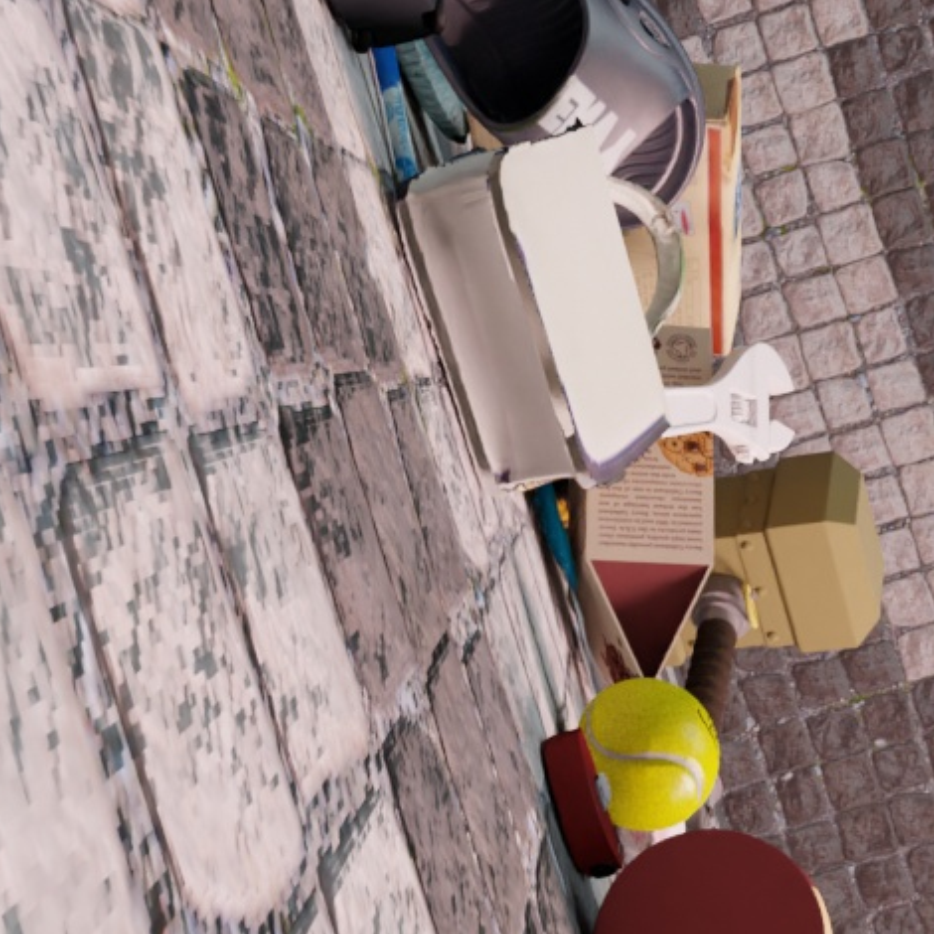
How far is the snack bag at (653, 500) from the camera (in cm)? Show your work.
Edge pixels: (664, 327), (664, 673)
True size ≈ 19.5 cm
Apparent size = 673 - 327 = 346 px
Focal length ≈ 1820 px
Distance = focal length · true size / apparent size = 1820 · 19.5 / 346 = 102.6 cm
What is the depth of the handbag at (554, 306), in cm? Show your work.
Edge pixels: (544, 138), (542, 484)
True size ≈ 15.7 cm
Apparent size = √((544 - 542)² + (484 - 138)²) = 346 px
Distance = focal length · true size / apparent size = 1820 · 15.7 / 346 = 82.6 cm
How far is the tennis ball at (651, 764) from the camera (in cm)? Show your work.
Edge pixels: (648, 677), (648, 833)
True size ≈ 6.9 cm
Apparent size = 833 - 677 = 156 px
Distance = focal length · true size / apparent size = 1820 · 6.9 / 156 = 80.5 cm
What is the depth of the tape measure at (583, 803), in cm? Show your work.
Edge pixels: (557, 733), (604, 877)
True size ≈ 5.9 cm
Apparent size = √((604 - 557)² + (877 - 733)²) = 151 px
Distance = focal length · true size / apparent size = 1820 · 5.9 / 151 = 71.1 cm
